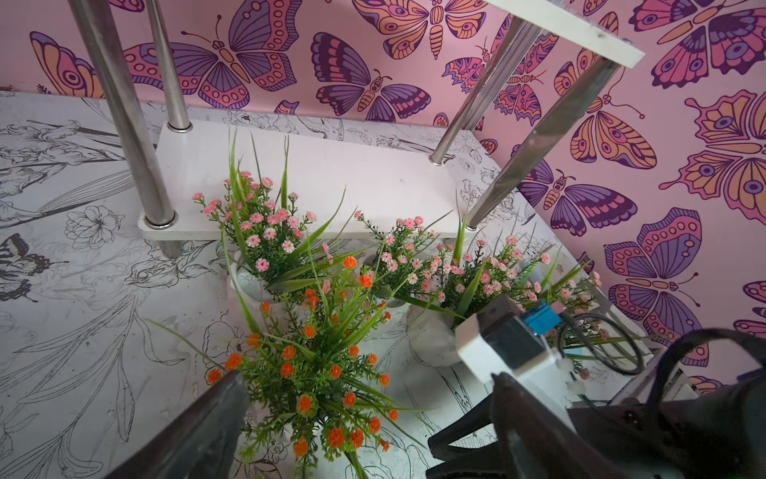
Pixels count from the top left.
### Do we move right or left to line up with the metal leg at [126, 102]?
left

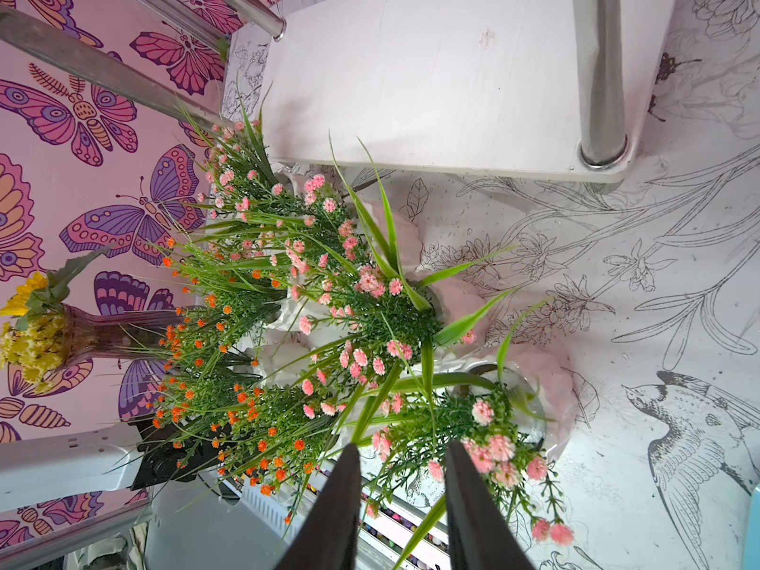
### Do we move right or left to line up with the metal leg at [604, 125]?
right

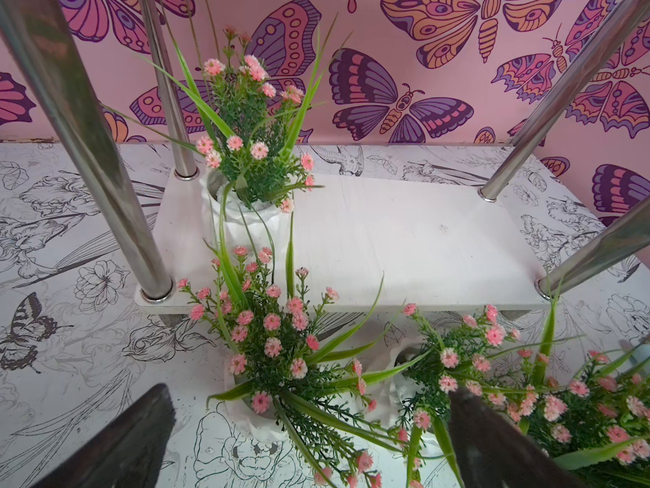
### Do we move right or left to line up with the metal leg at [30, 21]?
left

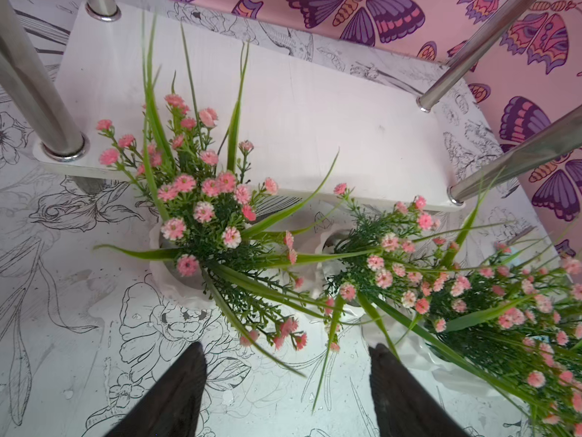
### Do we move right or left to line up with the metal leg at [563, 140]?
right

